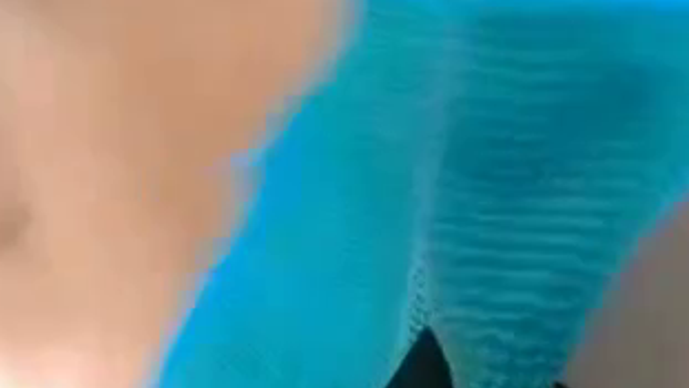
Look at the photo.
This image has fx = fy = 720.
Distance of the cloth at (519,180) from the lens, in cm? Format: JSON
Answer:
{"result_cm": 9.0}
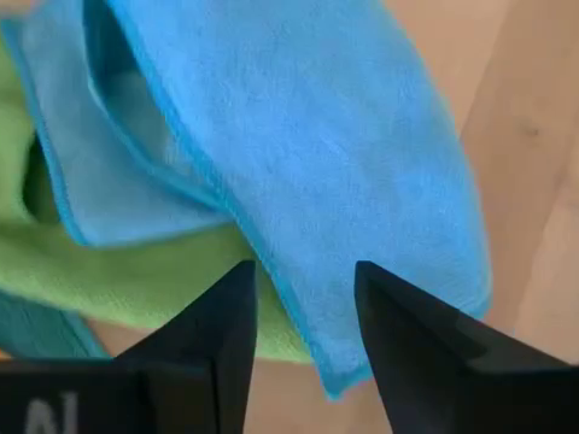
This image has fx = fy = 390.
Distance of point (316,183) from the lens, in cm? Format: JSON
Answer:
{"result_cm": 15.9}
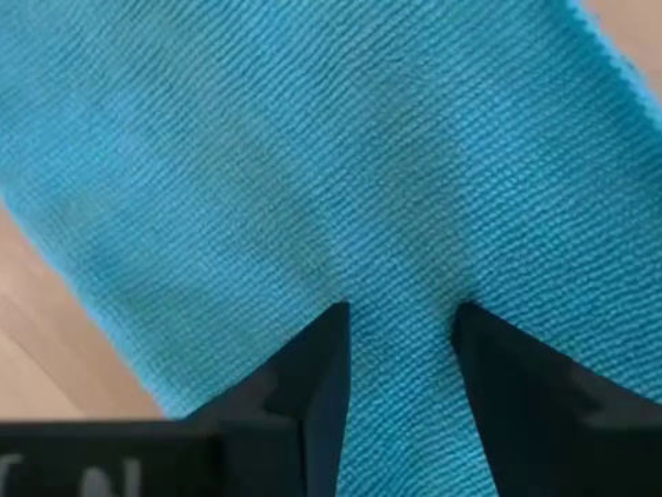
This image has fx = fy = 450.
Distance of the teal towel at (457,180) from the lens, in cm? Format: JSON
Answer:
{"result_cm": 10.5}
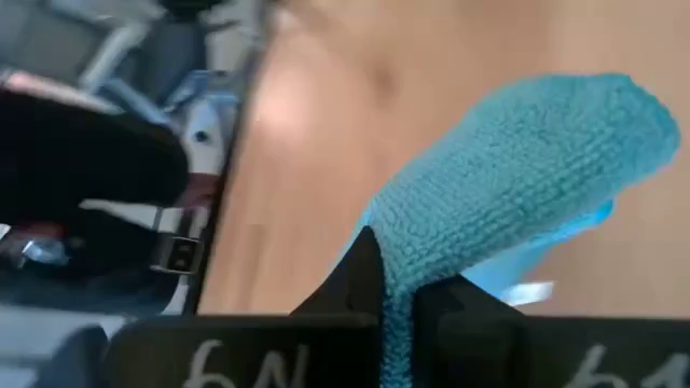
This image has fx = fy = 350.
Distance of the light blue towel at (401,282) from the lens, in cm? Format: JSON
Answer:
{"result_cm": 7.6}
